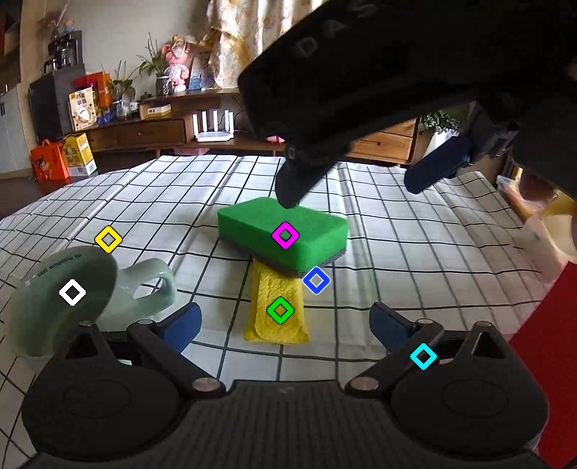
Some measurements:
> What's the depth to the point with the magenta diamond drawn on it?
193 millimetres.
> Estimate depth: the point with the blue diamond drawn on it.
220 millimetres.
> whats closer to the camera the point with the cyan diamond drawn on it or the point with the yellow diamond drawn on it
The point with the cyan diamond drawn on it.
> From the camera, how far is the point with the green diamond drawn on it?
174 millimetres.
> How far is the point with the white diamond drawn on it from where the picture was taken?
137 millimetres.
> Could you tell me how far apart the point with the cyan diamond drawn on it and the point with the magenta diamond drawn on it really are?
137 millimetres.
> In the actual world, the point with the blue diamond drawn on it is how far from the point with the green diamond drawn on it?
56 millimetres.
